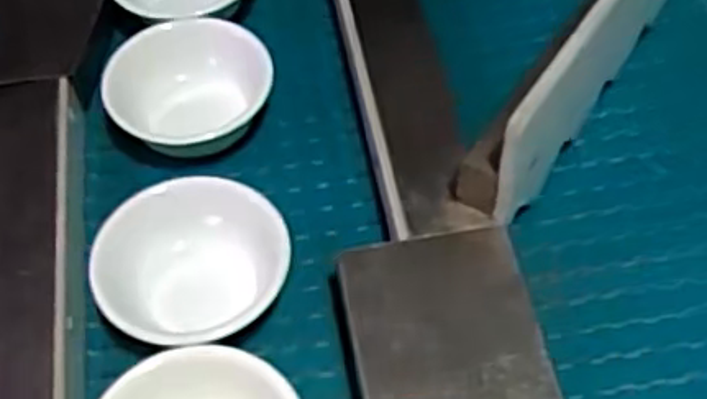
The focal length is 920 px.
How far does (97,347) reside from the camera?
53.9 cm

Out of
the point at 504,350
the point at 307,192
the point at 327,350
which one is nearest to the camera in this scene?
the point at 504,350

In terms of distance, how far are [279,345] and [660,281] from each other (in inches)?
8.98

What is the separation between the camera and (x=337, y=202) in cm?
59.6

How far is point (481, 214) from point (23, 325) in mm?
266

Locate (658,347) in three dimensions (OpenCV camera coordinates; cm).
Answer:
(17.2, 8.4, 52.8)

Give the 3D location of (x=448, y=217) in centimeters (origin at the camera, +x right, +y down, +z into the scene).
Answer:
(5.4, 1.1, 53.5)

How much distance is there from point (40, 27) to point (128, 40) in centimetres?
6.2

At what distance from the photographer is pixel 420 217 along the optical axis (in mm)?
537

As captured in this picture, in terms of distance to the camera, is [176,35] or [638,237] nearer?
[638,237]

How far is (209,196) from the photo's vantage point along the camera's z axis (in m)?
0.545

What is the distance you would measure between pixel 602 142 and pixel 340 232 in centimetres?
18.6

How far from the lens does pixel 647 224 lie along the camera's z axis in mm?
577

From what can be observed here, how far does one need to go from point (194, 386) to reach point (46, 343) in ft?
0.308

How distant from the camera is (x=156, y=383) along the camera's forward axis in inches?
18.70

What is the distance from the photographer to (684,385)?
1.684 ft

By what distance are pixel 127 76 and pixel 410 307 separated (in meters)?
0.283

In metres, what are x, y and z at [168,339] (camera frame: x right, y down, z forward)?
(-0.101, 0.076, 0.493)

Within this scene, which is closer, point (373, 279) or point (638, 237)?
point (373, 279)

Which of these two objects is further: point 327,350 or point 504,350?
point 327,350

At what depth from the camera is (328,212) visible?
1.935 ft

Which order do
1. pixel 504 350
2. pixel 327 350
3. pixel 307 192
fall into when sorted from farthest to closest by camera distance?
pixel 307 192, pixel 327 350, pixel 504 350

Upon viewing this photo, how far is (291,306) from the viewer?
1.810 ft
